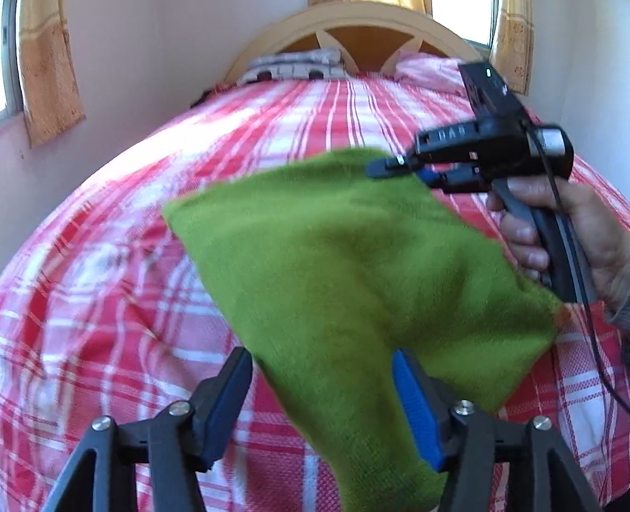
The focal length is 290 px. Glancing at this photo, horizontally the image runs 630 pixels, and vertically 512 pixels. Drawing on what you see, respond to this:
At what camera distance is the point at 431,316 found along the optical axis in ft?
0.466

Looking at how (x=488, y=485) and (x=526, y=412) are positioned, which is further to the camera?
(x=526, y=412)

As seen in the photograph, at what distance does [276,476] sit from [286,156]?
1.351 ft

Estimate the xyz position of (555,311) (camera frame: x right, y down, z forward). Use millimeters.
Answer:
(154, 32, 131)

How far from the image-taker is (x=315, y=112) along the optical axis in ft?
2.116

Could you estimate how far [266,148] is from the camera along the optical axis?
461 millimetres

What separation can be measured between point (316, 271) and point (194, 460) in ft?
0.349

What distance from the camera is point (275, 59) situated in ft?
4.234

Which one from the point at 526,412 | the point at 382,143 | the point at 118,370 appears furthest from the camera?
the point at 382,143

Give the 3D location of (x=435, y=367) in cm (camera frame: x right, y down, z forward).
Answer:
(6.3, 5.6, 12.8)

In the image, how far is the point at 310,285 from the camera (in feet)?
0.455

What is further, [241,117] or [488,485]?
[241,117]

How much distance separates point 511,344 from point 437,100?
110.9 centimetres

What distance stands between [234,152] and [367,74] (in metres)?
1.487

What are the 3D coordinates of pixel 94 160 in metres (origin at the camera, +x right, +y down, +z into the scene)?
(-1.139, -0.525, 1.080)

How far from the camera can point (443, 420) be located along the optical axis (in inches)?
2.45

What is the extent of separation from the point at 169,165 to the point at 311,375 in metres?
0.465

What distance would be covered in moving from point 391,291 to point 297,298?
0.052 metres

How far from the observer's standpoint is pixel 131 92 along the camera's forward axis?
1.234m

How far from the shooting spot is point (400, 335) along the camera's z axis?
0.452ft

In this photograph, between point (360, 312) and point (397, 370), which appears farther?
point (360, 312)

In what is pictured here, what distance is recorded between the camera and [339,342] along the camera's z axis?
11.9 cm

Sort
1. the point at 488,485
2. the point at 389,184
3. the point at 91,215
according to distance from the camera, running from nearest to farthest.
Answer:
the point at 488,485 < the point at 389,184 < the point at 91,215
